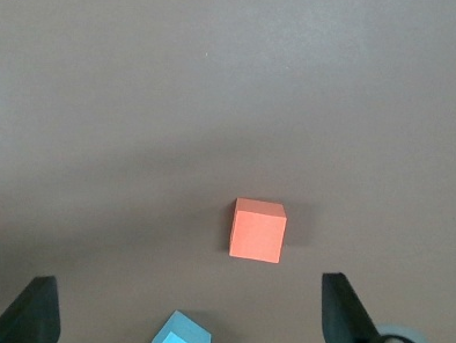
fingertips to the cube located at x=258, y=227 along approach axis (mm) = 374
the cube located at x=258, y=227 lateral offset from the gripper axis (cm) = right by 6.0
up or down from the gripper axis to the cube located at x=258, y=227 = down
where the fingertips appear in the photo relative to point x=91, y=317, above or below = above
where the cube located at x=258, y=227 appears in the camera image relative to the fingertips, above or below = above
